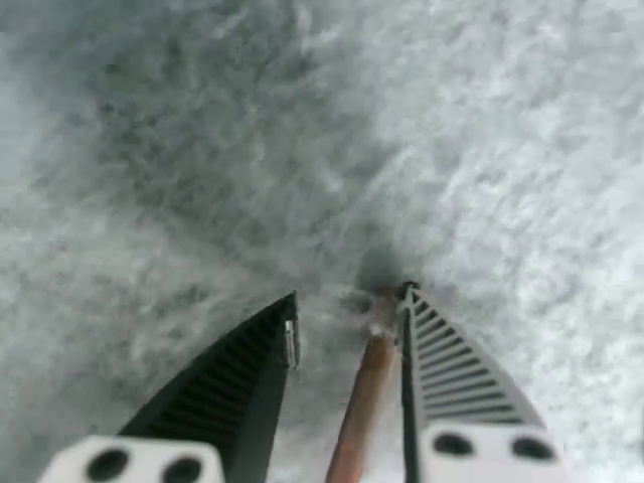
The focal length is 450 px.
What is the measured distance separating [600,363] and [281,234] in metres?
0.11

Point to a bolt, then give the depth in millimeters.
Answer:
[364,403], 137 millimeters

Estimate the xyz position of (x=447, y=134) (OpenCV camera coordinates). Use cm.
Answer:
(3.2, -2.7, 11.7)

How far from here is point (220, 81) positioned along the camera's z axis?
0.11m

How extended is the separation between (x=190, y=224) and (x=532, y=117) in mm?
94

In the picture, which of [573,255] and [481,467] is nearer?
[481,467]

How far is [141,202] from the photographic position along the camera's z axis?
0.12 meters

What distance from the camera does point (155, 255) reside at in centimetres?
13.0

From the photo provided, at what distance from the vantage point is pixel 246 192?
0.12 meters

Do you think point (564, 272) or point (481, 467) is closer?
point (481, 467)

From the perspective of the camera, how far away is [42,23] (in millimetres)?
108

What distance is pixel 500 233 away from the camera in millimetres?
126

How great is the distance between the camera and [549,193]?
122mm

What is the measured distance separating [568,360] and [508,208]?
0.179 ft

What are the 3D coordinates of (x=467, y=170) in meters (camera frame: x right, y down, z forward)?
(0.038, -0.019, 0.120)

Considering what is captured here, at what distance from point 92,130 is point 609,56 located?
0.426 feet

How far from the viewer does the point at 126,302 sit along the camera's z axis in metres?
0.14

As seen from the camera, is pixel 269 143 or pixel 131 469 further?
pixel 269 143
